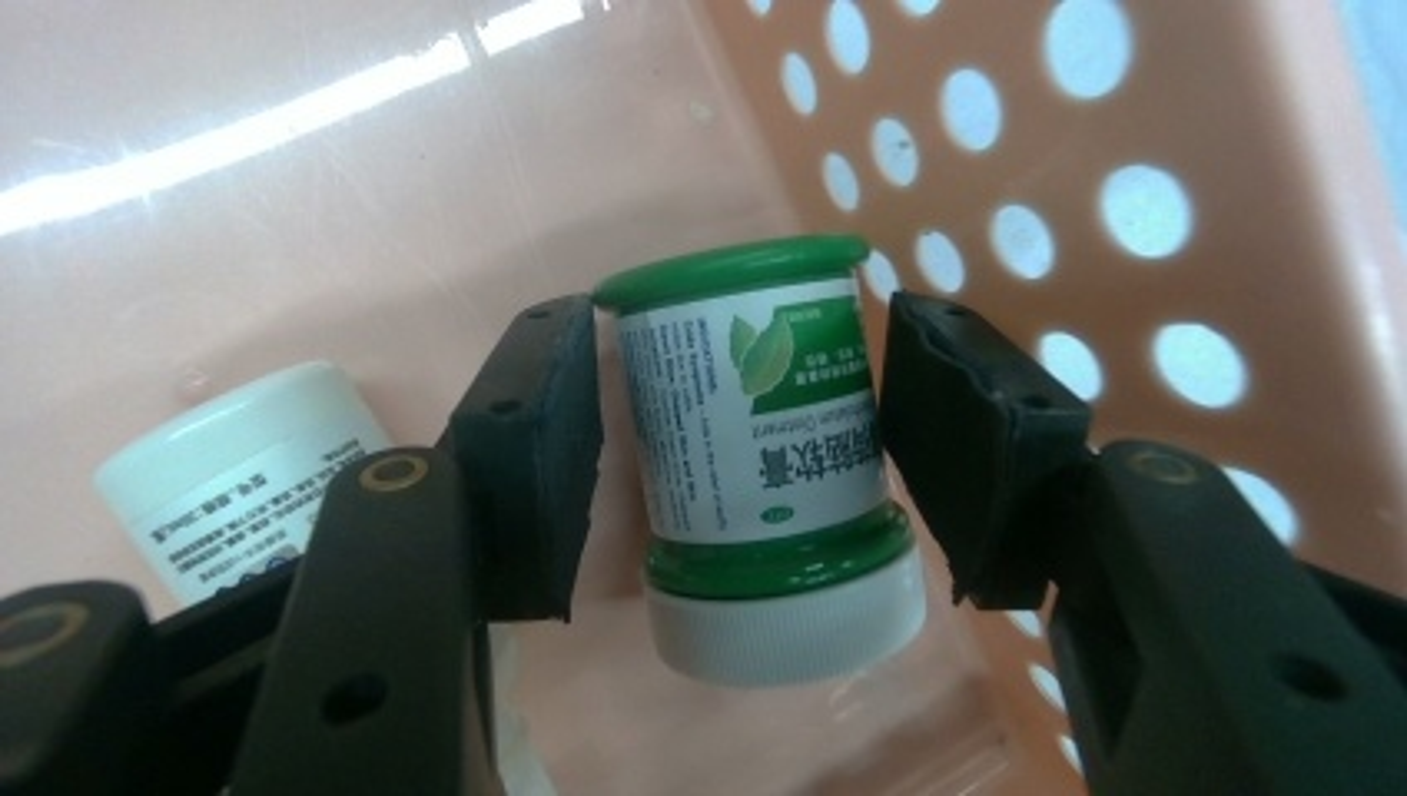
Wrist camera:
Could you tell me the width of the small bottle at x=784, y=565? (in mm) Just about 31 mm.
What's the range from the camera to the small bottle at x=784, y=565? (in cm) Somewhere near 8.8 cm.
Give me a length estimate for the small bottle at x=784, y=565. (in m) It comes to about 0.052 m.
